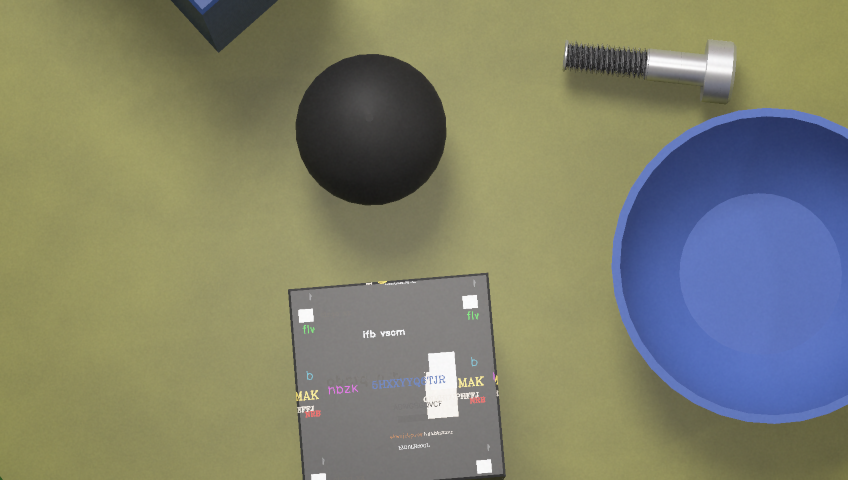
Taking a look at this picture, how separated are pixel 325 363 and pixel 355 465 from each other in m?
0.034

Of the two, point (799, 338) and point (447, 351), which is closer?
point (447, 351)

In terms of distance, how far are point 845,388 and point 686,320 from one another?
6.4 cm

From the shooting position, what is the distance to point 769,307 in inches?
40.45

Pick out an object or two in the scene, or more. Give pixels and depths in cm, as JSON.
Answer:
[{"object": "bolt", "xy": [664, 66], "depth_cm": 102.5}]

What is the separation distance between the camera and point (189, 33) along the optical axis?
41.11 inches

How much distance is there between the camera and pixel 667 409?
40.45 inches

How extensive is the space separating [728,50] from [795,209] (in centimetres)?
6.3

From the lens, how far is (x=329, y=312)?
906 mm

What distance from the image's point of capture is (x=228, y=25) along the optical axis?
3.333ft

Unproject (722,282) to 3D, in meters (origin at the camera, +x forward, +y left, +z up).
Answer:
(1.029, -0.108, -0.015)

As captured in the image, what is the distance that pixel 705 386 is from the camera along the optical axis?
3.305ft

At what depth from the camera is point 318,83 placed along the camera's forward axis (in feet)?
3.284

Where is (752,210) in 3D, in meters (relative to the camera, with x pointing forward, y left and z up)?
(1.032, -0.119, 0.011)

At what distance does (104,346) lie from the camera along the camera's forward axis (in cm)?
103.1

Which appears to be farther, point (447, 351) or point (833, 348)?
point (833, 348)

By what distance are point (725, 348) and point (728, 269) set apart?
2.9 centimetres
